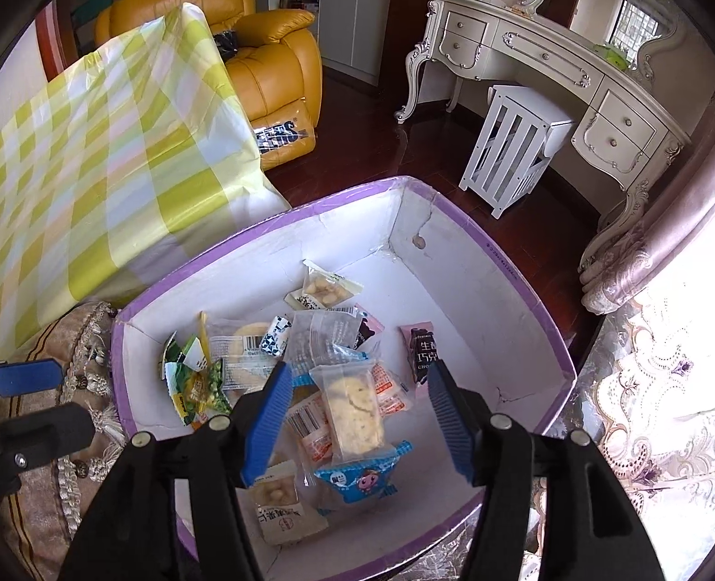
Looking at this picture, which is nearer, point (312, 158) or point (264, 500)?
point (264, 500)

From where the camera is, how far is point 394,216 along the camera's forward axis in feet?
0.984

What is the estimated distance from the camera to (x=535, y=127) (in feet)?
2.204

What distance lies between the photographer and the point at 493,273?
0.232 meters

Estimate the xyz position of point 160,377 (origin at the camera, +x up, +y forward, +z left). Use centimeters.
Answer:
(-7.9, 21.0, 18.2)

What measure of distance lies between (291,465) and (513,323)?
9.26 inches

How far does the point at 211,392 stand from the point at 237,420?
5.23 inches

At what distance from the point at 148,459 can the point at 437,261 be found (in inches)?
11.43

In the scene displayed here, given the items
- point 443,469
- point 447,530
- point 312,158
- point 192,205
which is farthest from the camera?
point 312,158

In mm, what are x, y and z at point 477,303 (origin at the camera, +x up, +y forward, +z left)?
(-12, 263, -117)

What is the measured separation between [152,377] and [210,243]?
0.136 metres

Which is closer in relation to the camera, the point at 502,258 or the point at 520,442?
the point at 520,442

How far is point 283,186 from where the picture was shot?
40.21 inches

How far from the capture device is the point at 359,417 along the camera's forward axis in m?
0.196

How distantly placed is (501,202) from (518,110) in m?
0.387

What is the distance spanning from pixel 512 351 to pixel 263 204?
0.265 m

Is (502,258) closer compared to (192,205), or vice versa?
(192,205)

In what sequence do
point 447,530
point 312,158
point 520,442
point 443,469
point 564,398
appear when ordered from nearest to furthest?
point 520,442 → point 447,530 → point 564,398 → point 443,469 → point 312,158

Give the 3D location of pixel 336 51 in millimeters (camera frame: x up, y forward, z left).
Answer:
(1783, 1577, 160)

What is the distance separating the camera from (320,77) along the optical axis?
2.898ft

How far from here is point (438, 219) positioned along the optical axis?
0.852ft

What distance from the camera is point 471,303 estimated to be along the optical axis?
10.66 inches

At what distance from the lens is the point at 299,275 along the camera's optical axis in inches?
11.64
